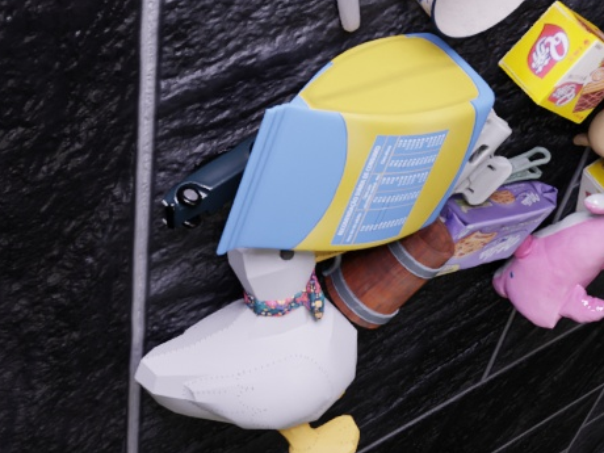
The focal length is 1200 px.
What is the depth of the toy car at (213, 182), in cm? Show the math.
Endpoints: (162, 203), (254, 144)
Physical span ≈ 8.6 cm
Span in pixels = √((254 − 162)² + (203 − 144)²) = 109 px
Distance from the camera = focal length × physical span ÷ span in pixels = 1200 × 8.6 ÷ 109 = 94.7 cm
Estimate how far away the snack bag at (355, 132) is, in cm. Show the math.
Endpoints: (218, 254), (490, 88)
Physical span ≈ 25.5 cm
Span in pixels = √((490 − 218)² + (254 − 88)²) = 319 px
Distance from the camera = focal length × physical span ÷ span in pixels = 1200 × 25.5 ÷ 319 = 95.9 cm
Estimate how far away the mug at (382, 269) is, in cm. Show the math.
Endpoints: (334, 304), (455, 244)
Physical span ≈ 13.3 cm
Span in pixels = √((455 − 334)² + (304 − 244)²) = 135 px
Distance from the camera = focal length × physical span ÷ span in pixels = 1200 × 13.3 ÷ 135 = 118.2 cm
